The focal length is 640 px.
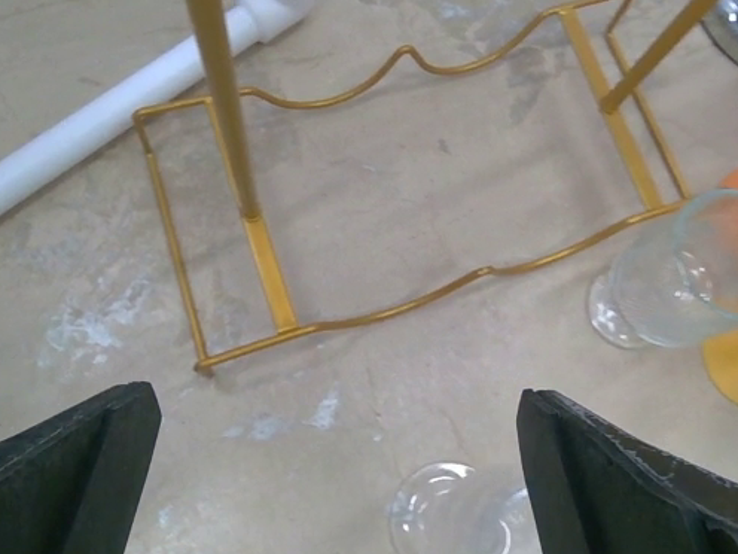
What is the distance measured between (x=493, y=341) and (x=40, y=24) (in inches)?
14.46

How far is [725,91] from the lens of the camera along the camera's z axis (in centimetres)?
46.7

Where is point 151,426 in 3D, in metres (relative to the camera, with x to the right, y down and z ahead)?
(-0.049, 0.034, 0.143)

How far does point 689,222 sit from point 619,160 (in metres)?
0.126

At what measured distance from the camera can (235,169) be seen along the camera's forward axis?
29.1 centimetres

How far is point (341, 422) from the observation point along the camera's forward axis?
37.9cm

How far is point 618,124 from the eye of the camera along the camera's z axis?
0.397 m

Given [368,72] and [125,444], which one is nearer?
[125,444]

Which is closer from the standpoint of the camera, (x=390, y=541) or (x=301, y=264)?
(x=390, y=541)

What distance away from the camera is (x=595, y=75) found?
15.87 inches

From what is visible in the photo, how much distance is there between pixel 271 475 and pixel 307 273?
123 millimetres

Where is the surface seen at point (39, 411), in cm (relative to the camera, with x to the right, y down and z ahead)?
(-19.0, 7.8, 36.4)

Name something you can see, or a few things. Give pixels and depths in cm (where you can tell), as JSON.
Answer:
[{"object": "upright clear glass", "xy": [703, 268]}, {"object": "white pipe", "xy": [26, 167], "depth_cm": 37.8}]

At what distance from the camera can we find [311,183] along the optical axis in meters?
0.418

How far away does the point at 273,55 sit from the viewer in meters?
0.441

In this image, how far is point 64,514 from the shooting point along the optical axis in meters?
0.101

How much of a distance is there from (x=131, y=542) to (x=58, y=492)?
11.31 inches

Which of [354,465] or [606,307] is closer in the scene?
[354,465]
